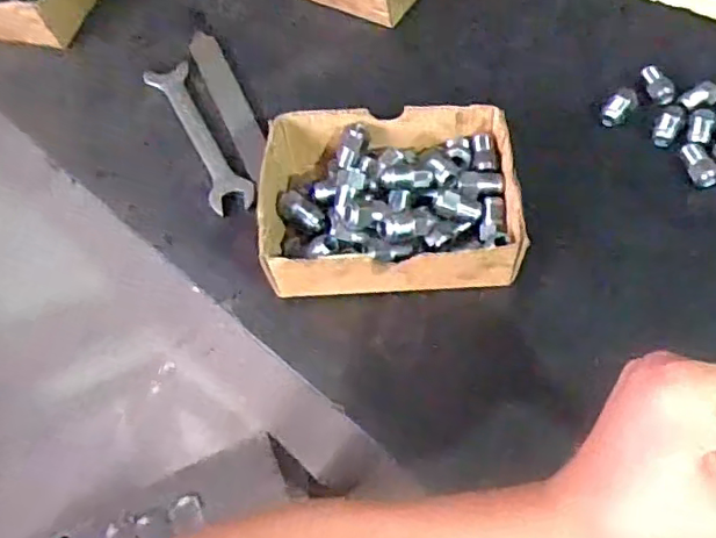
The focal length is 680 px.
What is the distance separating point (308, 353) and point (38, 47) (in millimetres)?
401

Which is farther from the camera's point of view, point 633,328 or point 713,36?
point 713,36

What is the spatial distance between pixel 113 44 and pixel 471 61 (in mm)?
340

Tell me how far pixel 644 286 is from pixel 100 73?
0.508 m

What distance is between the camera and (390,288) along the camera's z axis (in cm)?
45.0

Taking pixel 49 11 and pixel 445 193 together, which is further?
pixel 49 11

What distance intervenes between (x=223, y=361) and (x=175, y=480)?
48.3 cm

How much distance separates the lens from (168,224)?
535mm

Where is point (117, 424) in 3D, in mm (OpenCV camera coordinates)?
(-372, 237, 1143)

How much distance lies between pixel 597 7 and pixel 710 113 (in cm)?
16.0

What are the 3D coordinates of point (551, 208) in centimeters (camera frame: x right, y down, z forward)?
(14.2, -4.5, 48.6)

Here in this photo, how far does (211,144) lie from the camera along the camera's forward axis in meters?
0.564

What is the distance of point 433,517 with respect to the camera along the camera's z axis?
0.294 metres

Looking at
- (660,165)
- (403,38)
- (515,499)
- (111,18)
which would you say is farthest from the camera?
(111,18)

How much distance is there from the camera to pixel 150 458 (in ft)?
3.752

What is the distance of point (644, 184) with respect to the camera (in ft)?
1.628

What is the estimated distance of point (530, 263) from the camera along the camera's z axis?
1.531 ft

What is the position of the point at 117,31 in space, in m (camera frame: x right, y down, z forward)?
(-0.230, -0.230, 0.655)

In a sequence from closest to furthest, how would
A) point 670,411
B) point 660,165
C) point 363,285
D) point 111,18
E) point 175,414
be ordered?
point 670,411
point 363,285
point 660,165
point 111,18
point 175,414

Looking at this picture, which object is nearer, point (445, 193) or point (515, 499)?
point (515, 499)

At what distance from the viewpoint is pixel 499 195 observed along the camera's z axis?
1.551 feet

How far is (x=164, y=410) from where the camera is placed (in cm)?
115.9

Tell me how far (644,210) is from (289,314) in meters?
0.270
